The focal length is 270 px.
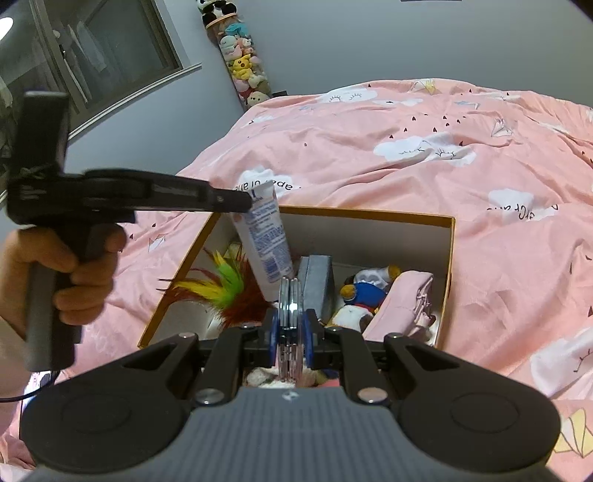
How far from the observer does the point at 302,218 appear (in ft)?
1.004

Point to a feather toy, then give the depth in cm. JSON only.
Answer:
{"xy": [222, 289], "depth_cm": 30.8}

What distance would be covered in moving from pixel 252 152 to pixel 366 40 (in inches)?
62.65

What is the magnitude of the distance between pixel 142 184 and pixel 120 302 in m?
0.292

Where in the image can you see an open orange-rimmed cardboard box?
(450, 259)

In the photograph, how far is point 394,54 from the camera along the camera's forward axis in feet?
4.767

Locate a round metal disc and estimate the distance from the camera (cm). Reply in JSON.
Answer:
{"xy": [290, 300], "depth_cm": 12.9}

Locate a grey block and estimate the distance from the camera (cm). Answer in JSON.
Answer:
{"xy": [318, 281], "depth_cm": 28.1}

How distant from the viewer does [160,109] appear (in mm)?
1475

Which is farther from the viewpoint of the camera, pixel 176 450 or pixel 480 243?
pixel 480 243

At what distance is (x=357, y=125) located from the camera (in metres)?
0.607

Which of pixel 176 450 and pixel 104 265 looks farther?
pixel 104 265

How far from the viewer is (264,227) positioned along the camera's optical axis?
243 millimetres

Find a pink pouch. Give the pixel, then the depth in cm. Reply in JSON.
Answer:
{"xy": [406, 303], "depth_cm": 22.0}

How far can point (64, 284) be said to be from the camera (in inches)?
5.27

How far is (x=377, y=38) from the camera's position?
1.409m

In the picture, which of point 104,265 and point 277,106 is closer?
point 104,265

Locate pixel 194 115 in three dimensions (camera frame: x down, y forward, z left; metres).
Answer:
(-0.960, 1.711, 0.692)

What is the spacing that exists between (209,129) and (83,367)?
193.5 centimetres

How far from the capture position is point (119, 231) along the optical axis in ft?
0.489

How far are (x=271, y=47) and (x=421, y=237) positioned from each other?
2.168 metres

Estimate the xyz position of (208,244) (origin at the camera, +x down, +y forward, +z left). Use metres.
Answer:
(-0.008, 0.358, 0.111)
